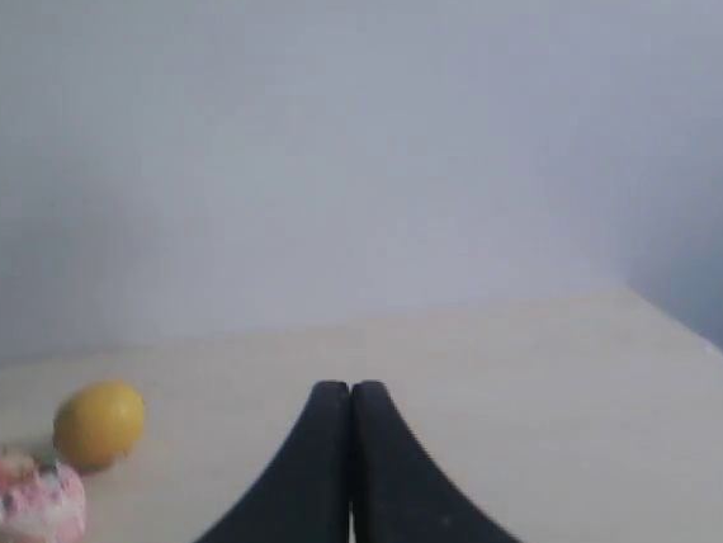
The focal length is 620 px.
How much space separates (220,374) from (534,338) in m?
0.326

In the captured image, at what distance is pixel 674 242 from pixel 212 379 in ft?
1.791

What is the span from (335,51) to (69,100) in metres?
0.261

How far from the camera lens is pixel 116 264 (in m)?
0.660

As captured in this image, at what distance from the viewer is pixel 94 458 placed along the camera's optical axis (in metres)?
0.489

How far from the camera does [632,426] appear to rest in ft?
1.687

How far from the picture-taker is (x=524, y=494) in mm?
449

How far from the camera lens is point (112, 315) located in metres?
0.680

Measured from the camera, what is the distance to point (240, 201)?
2.142 ft

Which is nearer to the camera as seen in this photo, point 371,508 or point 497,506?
point 371,508

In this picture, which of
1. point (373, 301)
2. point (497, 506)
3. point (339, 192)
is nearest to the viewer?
point (497, 506)

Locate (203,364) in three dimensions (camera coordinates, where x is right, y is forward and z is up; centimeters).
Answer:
(-16.4, 65.0, -9.7)

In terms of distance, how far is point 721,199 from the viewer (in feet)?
2.405

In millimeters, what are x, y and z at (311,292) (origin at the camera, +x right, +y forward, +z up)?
(-57, 703, -24)

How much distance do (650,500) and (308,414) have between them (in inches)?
16.32

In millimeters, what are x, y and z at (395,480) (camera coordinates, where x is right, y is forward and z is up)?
(4, 81, -27)

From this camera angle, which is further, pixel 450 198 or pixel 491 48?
pixel 450 198

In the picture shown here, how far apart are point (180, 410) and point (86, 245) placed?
0.209 m

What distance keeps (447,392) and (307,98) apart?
31.7 cm

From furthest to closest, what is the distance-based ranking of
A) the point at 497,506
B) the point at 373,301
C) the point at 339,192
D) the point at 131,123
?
1. the point at 373,301
2. the point at 339,192
3. the point at 131,123
4. the point at 497,506

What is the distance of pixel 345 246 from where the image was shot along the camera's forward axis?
0.689m

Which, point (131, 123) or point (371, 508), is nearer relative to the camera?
point (371, 508)

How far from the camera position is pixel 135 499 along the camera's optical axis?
468 mm
